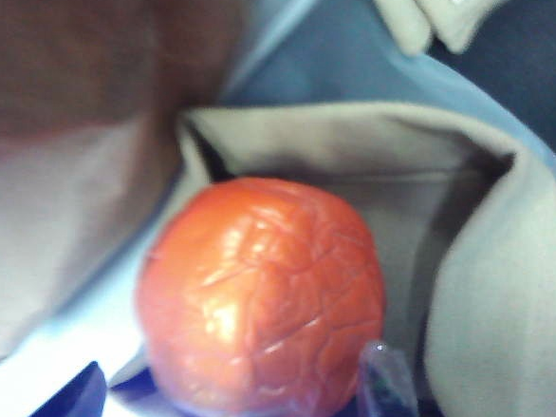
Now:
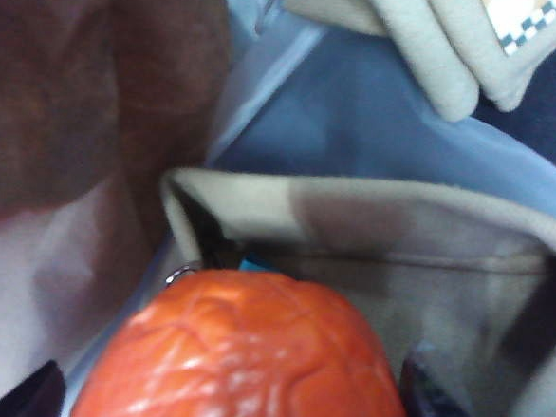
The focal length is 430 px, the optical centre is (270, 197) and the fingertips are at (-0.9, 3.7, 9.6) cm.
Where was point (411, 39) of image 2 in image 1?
out of view
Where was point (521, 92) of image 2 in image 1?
[466, 37]
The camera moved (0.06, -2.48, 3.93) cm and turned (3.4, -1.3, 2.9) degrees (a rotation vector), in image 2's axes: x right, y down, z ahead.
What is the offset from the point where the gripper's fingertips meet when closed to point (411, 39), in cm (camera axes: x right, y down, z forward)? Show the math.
Same point in image 1: out of view, so can't triangulate
Depth ≈ 11.1 cm
Right of the camera = (x - centre x) · depth / focal length = (411 - 270) · 11.1 / 430 = 3.6 cm
Down from the camera = (y - centre y) · depth / focal length = (39 - 197) · 11.1 / 430 = -4.1 cm
Offset = (right, down, depth) - fingertips = (3.6, -4.1, 11.1) - (-0.9, 3.7, 9.6) = (4.5, -7.8, 1.5) cm
Between the fingers? no
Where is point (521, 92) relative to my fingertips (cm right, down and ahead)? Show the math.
Same point in image 1: (466, 37)
Lens distortion: small
Corrected for the turn = (466, 37) rotated by (-3.4, 1.3, -2.9) degrees = (466, 54)
Parallax in x = 466 - 521 = -55 px
Pixels from centre = 466 - 270 = 196 px
Depth = (focal length · move right - pixels from centre · move ahead) / parallax = (430 · 0.06 - 196 · 3.93) / (-55) = (25.8 - 770.28) / (-55) = -744.48 / (-55) = 13.5 cm
Right of the camera = (x - centre x) · depth / focal length = (521 - 270) · 13.5 / 430 = 7.9 cm
Down from the camera = (y - centre y) · depth / focal length = (92 - 197) · 13.5 / 430 = -3.3 cm
Offset = (right, down, depth) - fingertips = (7.9, -3.3, 13.5) - (-0.9, 3.7, 9.6) = (8.8, -7.0, 3.9) cm
Between the fingers? no
